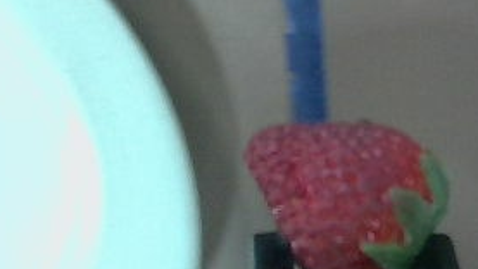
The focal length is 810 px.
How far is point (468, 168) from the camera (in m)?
0.211
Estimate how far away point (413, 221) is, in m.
0.156
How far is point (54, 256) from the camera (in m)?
0.222
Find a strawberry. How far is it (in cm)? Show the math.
Pixel: (356, 193)
Endpoints: (281, 232), (433, 158)
Size in pixels = √((433 - 281)² + (232 - 158)²) = 169 px
Physical size ≈ 3.6 cm
Distance from the camera = focal length × physical size / size in pixels = 810 × 3.6 / 169 = 17.3 cm
